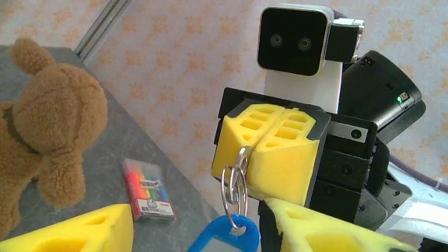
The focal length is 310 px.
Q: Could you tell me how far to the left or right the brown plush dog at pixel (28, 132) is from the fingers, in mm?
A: left: 199 mm
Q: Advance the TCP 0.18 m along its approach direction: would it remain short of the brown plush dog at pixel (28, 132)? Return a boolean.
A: true
